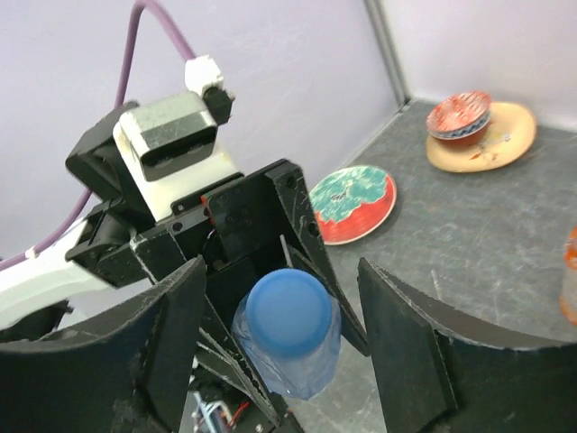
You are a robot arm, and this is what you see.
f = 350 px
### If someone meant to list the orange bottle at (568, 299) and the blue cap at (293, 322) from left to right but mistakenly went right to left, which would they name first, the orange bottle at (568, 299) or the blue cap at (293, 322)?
The orange bottle

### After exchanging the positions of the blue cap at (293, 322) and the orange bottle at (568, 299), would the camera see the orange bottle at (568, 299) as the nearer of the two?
Yes

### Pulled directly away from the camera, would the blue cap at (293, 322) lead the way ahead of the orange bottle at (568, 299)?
No

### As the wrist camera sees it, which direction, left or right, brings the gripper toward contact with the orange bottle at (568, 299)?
Right

